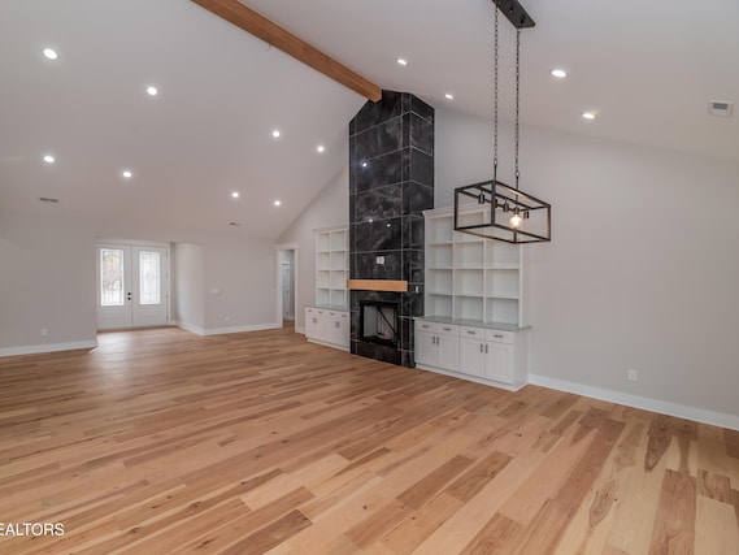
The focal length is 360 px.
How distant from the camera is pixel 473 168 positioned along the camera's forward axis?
5.78m

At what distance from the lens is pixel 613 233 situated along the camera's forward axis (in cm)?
442

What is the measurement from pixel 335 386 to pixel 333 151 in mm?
4980

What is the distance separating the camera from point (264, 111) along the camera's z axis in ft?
19.0

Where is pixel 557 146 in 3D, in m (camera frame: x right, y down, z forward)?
(2.52, -1.75, 4.85)

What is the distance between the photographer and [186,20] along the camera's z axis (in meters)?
4.09

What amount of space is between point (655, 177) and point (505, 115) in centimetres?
195

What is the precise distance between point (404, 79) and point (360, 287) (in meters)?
3.42

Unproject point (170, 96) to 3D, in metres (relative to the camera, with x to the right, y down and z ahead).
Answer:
(-2.81, -2.54, 5.00)

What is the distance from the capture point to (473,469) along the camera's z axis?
281 cm

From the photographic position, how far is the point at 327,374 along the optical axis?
5405mm

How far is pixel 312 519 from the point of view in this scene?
7.24 feet

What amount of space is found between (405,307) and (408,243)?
1.05 m

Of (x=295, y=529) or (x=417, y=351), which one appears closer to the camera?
(x=295, y=529)

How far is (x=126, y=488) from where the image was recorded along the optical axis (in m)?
2.49

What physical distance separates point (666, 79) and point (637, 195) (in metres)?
1.91

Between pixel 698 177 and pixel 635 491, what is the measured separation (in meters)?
3.28

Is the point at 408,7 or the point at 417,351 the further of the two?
the point at 417,351

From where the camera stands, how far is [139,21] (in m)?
3.97

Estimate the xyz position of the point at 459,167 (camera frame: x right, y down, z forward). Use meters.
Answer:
(1.48, -1.83, 5.98)

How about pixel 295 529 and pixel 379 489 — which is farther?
pixel 379 489

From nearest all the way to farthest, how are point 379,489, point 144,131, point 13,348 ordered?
1. point 379,489
2. point 144,131
3. point 13,348

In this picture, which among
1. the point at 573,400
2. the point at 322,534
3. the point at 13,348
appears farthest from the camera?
the point at 13,348
